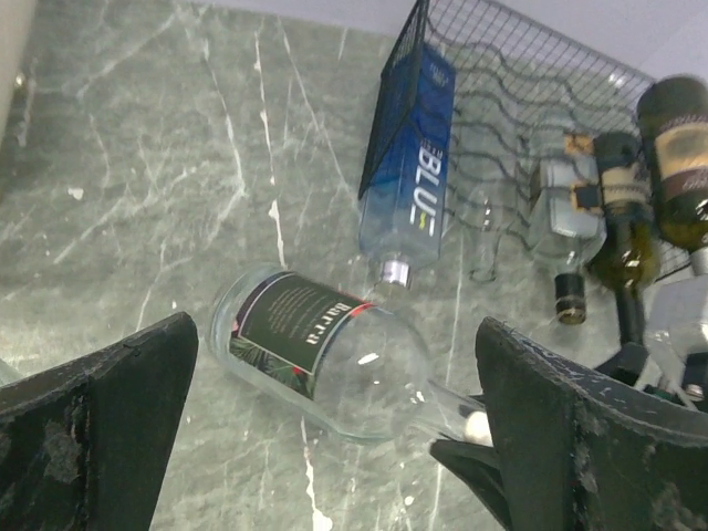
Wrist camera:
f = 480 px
Q: Give me the range from the camera to pixel column 89, row 417. Measure in metres. A rough figure will do. Number only.
A: 0.09
Q: Is pixel column 236, row 89 or pixel column 75, row 329 the nearer one?
A: pixel column 75, row 329
Q: What is the depth value of pixel column 379, row 162, in metres? A rough figure will do. Number only.
A: 0.50
